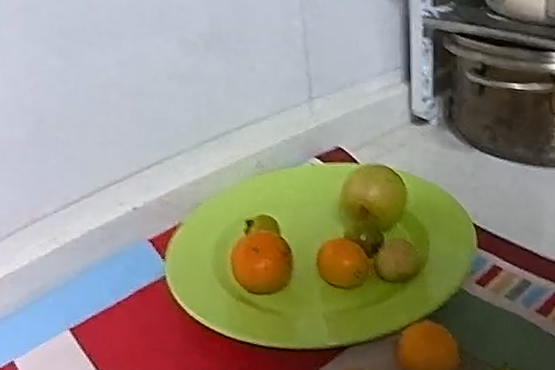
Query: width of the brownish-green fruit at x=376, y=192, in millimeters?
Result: 48 mm
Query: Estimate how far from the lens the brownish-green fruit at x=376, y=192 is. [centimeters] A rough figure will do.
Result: 39 cm
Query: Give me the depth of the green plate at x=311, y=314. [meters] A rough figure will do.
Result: 0.35 m
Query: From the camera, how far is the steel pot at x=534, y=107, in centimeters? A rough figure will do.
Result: 47 cm
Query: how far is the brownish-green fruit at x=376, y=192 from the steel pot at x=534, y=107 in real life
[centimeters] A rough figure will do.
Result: 19 cm
